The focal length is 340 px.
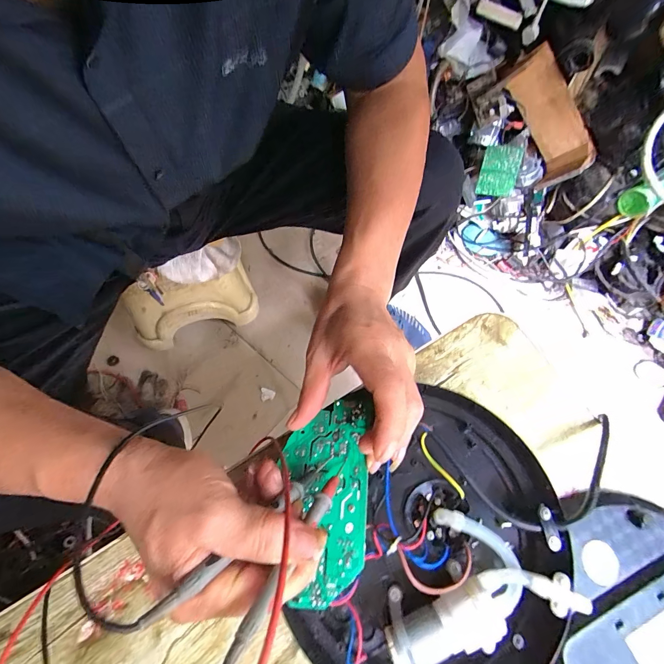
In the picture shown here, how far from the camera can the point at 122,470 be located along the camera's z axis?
0.208 m

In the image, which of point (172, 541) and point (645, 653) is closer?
point (172, 541)

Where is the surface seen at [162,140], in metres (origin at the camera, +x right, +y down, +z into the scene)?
(-0.138, -0.155, 0.273)

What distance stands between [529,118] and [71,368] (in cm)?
111.4

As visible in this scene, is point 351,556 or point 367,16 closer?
point 351,556

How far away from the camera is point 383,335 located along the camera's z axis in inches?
9.56

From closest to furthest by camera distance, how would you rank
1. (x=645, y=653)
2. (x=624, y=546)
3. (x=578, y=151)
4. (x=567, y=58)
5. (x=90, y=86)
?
(x=90, y=86)
(x=645, y=653)
(x=624, y=546)
(x=567, y=58)
(x=578, y=151)

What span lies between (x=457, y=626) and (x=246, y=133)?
0.443 metres

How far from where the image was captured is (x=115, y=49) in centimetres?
20.9

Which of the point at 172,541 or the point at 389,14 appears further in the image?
the point at 389,14

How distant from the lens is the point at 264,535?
0.618 feet

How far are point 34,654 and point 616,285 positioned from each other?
1.208 meters

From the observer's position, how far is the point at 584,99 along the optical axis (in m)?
0.817

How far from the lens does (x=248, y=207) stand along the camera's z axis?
1.639 feet

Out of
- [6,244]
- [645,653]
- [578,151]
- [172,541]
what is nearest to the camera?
[172,541]

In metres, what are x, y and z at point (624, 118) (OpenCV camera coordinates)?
(0.684, -0.500, 0.788)

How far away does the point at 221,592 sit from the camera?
0.591 ft

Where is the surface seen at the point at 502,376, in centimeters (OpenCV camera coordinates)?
(18.1, 4.7, 35.7)

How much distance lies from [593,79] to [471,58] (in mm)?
294

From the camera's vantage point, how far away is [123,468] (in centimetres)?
20.9

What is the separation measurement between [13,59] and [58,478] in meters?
0.241

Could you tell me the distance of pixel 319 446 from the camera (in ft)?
0.906

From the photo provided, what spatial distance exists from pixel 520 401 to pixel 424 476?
0.449 ft
